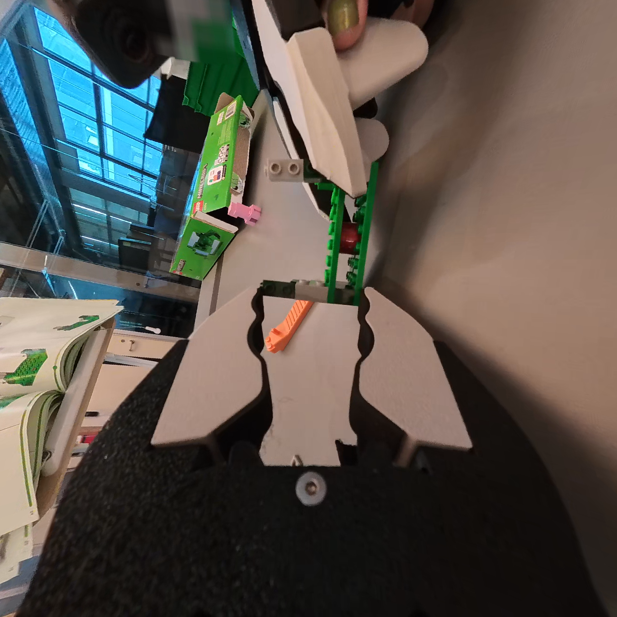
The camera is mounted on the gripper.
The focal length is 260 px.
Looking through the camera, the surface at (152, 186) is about four hundred sixty-eight centimetres away.
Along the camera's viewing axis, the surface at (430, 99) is fourteen centimetres out.
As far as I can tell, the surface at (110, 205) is four hundred seventy-one centimetres from the camera.
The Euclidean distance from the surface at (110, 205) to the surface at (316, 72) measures six hundred thirteen centimetres.
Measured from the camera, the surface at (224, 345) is nine centimetres away.
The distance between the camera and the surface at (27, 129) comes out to three hundred fifty-seven centimetres.
